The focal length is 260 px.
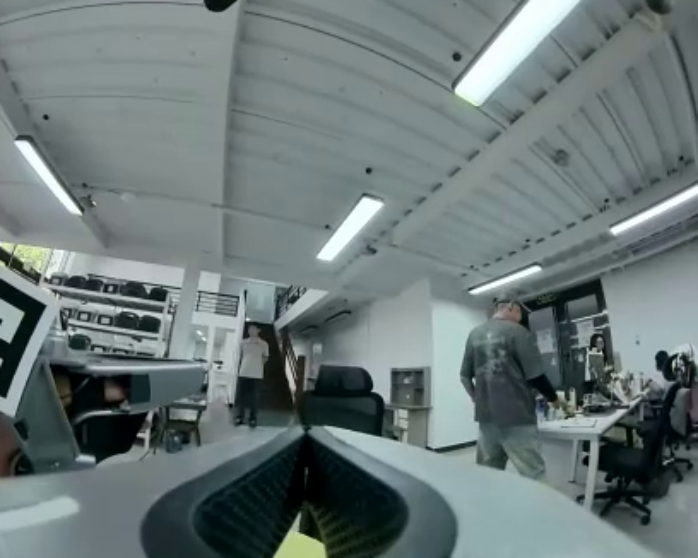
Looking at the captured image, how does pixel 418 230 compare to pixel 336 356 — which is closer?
pixel 418 230

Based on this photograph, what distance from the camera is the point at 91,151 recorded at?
156.3cm

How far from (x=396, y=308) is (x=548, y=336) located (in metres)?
2.99

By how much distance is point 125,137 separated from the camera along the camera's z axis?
5.108 ft

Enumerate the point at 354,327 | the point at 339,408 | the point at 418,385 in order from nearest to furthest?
the point at 339,408, the point at 418,385, the point at 354,327

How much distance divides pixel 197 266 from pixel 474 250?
156.96 inches

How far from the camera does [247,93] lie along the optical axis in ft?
4.80

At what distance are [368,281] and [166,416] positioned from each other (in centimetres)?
361.0

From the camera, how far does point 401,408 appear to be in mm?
3379

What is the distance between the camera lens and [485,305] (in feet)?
14.53

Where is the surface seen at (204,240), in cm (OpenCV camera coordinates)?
(-195.1, -55.8, 318.1)

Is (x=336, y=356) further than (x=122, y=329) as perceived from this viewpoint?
Yes

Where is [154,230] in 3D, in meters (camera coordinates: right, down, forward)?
(-2.559, -0.707, 2.867)

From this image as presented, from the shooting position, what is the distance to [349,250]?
3.54 meters

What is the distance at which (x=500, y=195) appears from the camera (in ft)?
8.06

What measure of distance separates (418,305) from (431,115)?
285.7 centimetres

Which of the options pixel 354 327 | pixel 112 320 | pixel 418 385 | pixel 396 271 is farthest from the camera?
pixel 354 327

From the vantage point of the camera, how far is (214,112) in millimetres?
1402

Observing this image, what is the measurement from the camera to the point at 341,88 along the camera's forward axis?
1497mm

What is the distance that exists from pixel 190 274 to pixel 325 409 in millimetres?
3142

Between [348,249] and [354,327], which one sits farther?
[354,327]

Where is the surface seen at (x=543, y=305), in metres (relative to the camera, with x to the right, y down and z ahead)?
(3.751, 0.440, 4.471)

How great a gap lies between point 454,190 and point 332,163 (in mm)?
1088
